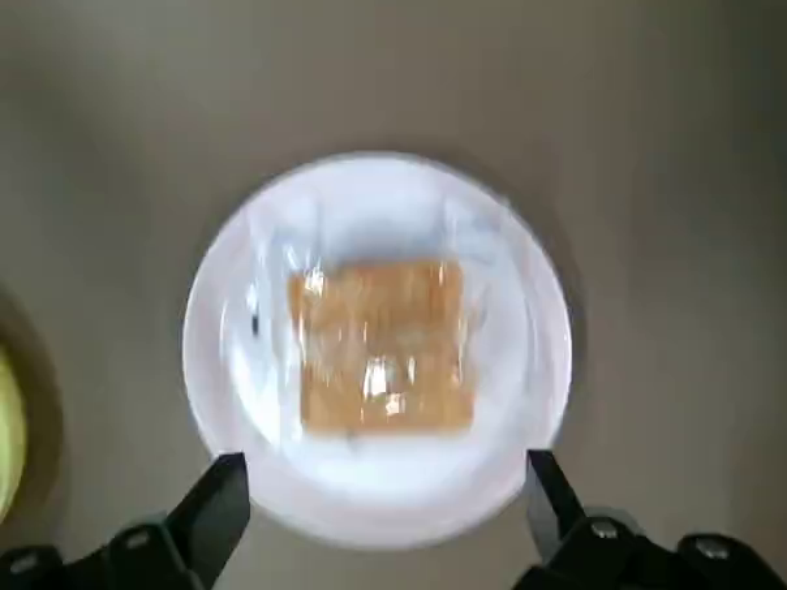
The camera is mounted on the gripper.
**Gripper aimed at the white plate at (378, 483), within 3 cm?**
No

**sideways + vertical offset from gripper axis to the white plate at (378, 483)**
Left by 1.2 cm / down by 6.1 cm

